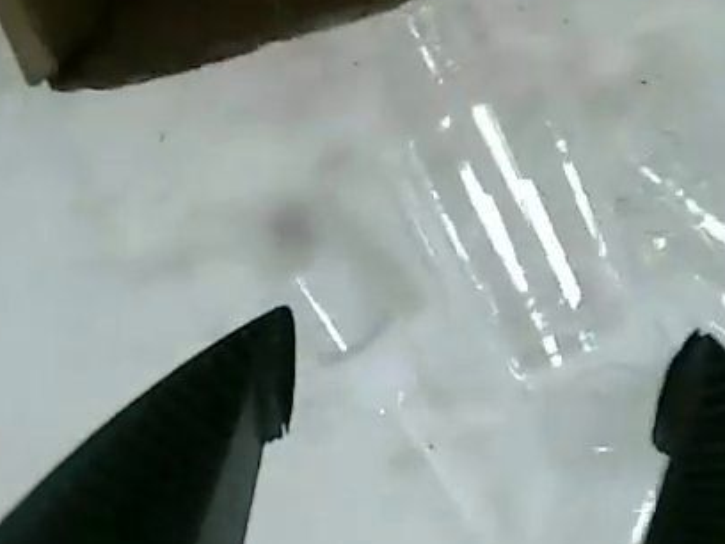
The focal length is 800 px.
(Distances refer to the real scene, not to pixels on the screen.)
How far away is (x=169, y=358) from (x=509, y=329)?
87 millimetres

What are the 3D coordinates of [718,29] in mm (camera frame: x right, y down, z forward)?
(82, -56, 184)

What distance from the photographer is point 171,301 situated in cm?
19.8

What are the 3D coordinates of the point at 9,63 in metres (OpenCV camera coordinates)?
(-0.077, -0.046, 0.175)

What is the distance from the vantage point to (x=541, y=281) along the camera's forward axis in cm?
20.3

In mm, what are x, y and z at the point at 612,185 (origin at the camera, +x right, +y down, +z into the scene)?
(60, -21, 194)

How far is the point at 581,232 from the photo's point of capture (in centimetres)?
19.8

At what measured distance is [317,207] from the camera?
0.631 ft

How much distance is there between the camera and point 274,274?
0.650 feet

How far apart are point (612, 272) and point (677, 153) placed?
0.108 feet

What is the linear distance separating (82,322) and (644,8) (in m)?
0.15

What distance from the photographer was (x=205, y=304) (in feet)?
0.66

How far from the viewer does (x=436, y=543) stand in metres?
0.23

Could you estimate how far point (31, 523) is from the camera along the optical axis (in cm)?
8.9

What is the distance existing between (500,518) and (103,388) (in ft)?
0.38

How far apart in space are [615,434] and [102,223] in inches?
5.76

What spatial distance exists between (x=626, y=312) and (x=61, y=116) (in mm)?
146

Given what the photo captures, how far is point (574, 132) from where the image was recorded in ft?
0.62
